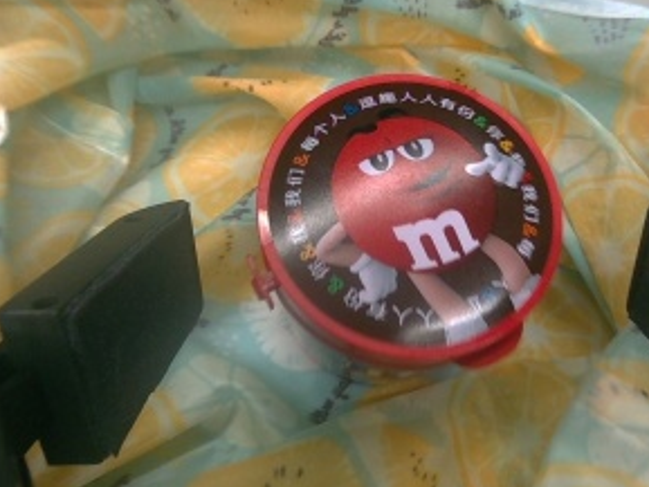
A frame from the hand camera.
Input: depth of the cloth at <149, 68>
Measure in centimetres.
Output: Looks like 16.4 cm.
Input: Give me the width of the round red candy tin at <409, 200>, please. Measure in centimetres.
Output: Something like 6.2 cm.
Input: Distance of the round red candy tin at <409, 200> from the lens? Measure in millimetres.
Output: Maybe 102 mm.
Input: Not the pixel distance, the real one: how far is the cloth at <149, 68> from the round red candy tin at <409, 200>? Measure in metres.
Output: Approximately 0.116 m.
